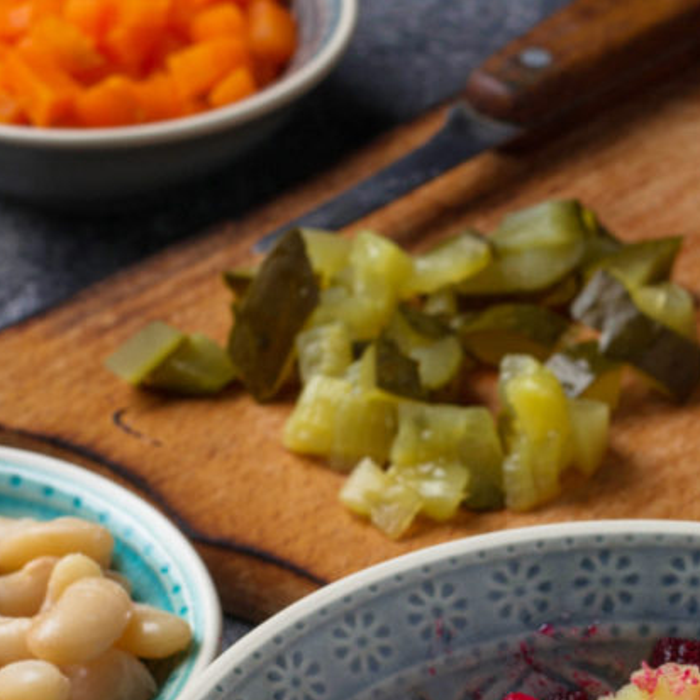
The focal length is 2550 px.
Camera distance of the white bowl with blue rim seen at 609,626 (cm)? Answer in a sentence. That's 42 cm.
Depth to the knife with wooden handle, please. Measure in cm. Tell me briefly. About 57 cm from the camera.
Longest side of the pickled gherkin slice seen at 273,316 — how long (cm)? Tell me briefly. Best guess, 3 cm.
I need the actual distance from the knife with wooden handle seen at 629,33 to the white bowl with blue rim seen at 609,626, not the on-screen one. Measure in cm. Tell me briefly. Just about 21 cm.
